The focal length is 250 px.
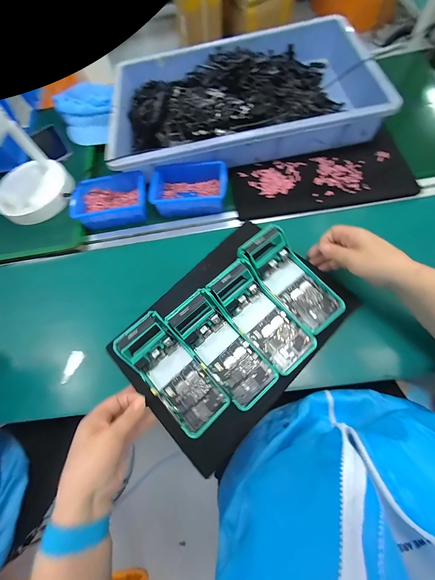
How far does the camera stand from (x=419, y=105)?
74.7 centimetres

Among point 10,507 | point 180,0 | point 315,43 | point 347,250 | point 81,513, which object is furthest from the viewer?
point 180,0

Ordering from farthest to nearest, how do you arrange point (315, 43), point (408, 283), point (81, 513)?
point (315, 43) → point (408, 283) → point (81, 513)

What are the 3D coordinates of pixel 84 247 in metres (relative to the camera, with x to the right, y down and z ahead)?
(-0.268, -0.086, 0.495)

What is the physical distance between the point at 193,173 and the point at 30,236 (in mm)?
361

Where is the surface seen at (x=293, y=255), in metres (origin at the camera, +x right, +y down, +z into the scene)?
(0.123, -0.056, 0.401)

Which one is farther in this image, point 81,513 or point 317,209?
point 317,209

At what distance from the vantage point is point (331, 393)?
0.363 meters

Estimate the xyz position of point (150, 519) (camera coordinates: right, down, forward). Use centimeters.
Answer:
(-23.6, 81.2, 86.6)

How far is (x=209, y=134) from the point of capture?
495 mm

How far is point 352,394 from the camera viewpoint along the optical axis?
0.357m

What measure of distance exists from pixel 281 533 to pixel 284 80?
2.414 ft

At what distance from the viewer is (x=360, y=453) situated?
0.222 metres

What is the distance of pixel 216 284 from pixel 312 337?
161 mm

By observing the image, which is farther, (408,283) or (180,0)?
(180,0)

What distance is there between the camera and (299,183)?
0.492 m

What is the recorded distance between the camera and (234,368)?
0.359 m

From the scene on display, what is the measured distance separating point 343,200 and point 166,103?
1.376 ft

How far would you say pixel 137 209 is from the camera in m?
0.486

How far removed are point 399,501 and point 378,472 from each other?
2.3 centimetres

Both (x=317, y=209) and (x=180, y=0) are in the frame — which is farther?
(x=180, y=0)

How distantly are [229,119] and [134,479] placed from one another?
1200 millimetres

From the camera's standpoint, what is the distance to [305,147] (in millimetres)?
502
